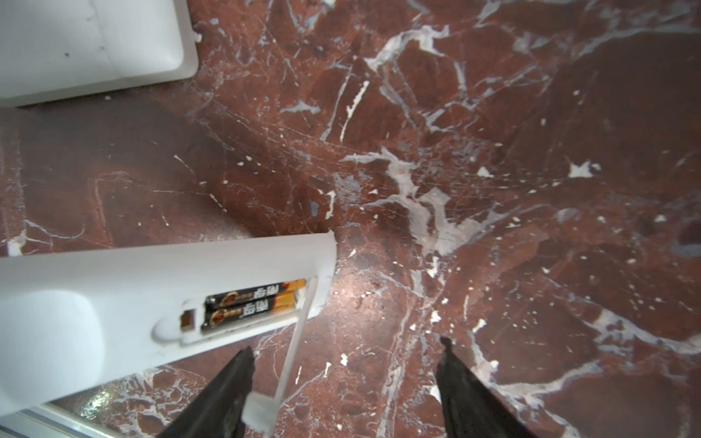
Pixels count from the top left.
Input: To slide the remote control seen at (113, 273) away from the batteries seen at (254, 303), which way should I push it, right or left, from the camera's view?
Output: Left.
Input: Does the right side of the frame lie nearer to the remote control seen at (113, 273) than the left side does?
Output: No.
